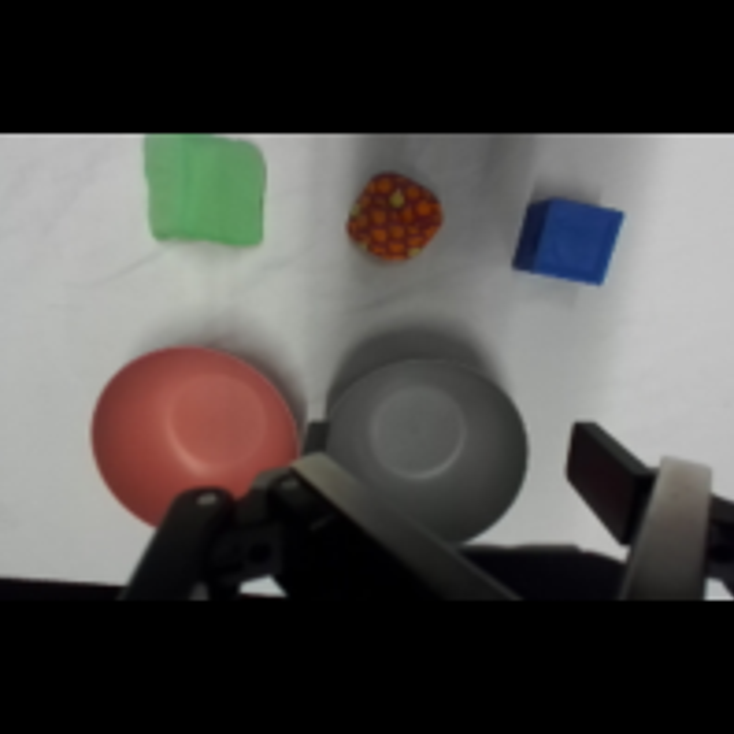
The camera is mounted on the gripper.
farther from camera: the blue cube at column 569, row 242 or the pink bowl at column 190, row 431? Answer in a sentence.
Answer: The pink bowl, it's more distant.
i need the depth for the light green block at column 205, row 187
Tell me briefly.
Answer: Close to 338 mm.
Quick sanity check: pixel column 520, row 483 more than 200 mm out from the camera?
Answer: yep
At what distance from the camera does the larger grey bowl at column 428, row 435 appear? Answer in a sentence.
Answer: The larger grey bowl at column 428, row 435 sits about 426 mm away.
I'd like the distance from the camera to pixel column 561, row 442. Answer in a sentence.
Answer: Its depth is about 431 mm.
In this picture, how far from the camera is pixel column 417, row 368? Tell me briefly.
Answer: Around 400 mm.
